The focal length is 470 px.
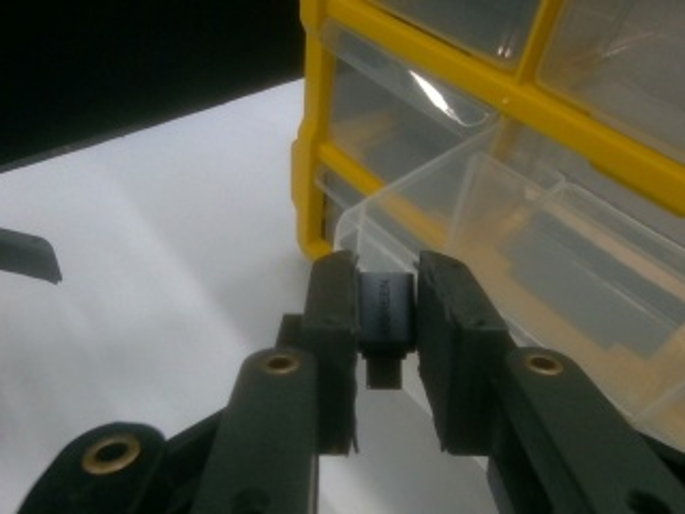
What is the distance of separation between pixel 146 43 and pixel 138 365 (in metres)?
0.346

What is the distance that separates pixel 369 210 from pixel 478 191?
0.065 m

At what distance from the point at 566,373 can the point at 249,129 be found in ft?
1.643

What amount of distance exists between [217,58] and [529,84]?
445 millimetres

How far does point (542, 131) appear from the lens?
18.8cm

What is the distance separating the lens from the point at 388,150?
0.277m

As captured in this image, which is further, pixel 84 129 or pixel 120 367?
pixel 84 129

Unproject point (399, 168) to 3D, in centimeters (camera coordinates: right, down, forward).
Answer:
(3.4, -5.3, 27.6)

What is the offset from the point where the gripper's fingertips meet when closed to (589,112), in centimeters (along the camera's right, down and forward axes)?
(8.6, -6.4, 6.6)

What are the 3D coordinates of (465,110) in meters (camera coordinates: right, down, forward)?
(0.056, -0.066, 0.209)

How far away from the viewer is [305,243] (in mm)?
382

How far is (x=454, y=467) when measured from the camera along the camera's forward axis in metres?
0.295

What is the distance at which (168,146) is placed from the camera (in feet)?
1.612

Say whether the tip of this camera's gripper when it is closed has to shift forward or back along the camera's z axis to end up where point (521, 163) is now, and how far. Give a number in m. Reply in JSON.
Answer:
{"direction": "forward", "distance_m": 0.098}

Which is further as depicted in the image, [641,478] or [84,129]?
[84,129]

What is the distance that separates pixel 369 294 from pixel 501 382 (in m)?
0.033

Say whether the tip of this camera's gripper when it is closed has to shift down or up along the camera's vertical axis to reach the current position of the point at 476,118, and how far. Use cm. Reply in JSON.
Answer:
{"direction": "up", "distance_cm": 7.0}

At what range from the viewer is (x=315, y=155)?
32.1 cm

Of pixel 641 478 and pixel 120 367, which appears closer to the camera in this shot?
pixel 641 478

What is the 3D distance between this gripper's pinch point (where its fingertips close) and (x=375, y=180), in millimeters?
190

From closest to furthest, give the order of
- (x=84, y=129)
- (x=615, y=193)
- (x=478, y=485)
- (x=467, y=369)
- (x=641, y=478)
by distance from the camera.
1. (x=641, y=478)
2. (x=467, y=369)
3. (x=615, y=193)
4. (x=478, y=485)
5. (x=84, y=129)

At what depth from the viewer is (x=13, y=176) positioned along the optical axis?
44.1 cm

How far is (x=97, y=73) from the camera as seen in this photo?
1.566 ft

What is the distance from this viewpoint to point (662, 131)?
6.46 inches

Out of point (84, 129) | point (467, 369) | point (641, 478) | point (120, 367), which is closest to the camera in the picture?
point (641, 478)

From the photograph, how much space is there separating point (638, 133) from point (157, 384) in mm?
307

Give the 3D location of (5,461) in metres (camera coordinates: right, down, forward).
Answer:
(-0.202, 0.122, 0.275)
